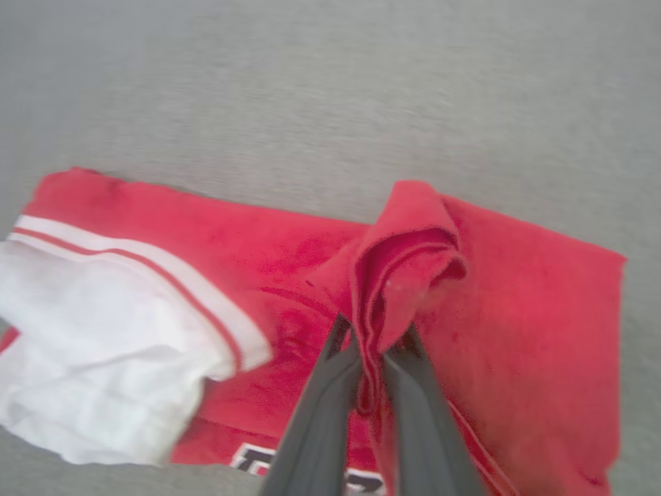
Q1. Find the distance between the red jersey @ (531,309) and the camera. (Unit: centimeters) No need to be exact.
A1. 16

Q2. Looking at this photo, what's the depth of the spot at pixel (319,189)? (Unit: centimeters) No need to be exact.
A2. 20

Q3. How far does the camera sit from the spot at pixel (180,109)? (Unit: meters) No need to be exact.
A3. 0.25

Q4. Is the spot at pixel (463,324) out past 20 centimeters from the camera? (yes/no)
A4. No.

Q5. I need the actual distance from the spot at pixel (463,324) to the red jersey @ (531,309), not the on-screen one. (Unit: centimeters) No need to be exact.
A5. 4

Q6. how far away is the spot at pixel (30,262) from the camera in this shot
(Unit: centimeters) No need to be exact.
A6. 19

